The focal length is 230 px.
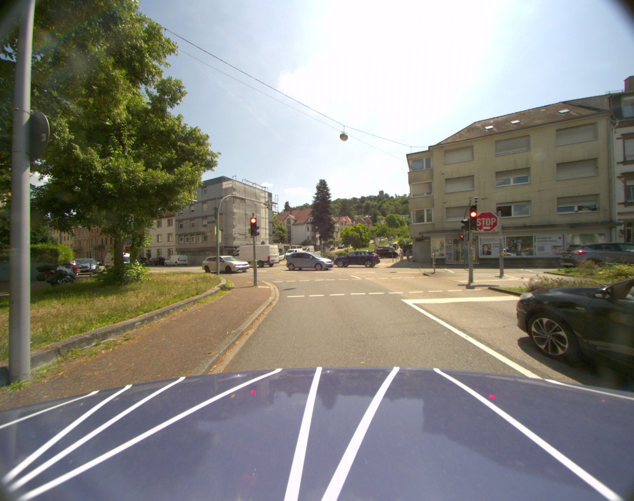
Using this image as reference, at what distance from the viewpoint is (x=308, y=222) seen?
7006 centimetres

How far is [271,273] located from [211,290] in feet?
32.7

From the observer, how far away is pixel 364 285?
35.2 ft

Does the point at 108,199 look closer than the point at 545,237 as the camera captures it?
Yes

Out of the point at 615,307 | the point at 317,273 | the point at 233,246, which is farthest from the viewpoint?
the point at 233,246

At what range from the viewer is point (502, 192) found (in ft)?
69.7

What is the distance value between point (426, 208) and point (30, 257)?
107 feet

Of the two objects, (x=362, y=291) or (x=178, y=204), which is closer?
(x=362, y=291)

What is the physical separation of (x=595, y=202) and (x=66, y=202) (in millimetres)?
33852

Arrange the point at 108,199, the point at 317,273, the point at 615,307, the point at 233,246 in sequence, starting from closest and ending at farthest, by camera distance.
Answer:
1. the point at 615,307
2. the point at 108,199
3. the point at 317,273
4. the point at 233,246

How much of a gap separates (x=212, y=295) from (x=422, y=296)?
731 centimetres

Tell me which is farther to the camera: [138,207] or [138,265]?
[138,265]

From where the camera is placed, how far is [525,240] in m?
24.1

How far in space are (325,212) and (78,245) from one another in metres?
74.9

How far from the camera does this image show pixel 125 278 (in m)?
9.39

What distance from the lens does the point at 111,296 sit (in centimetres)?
783

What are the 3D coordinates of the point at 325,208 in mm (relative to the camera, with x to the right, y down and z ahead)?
(2918, -13365, 72826)

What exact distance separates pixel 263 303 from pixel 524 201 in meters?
25.2

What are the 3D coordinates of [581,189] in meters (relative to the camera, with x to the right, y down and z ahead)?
(22.23, -5.08, 18.90)

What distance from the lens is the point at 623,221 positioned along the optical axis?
59.0ft

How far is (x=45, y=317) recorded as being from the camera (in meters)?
5.30

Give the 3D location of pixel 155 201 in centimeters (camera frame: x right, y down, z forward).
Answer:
(-787, -239, 1130)

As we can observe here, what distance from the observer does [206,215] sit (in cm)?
4029
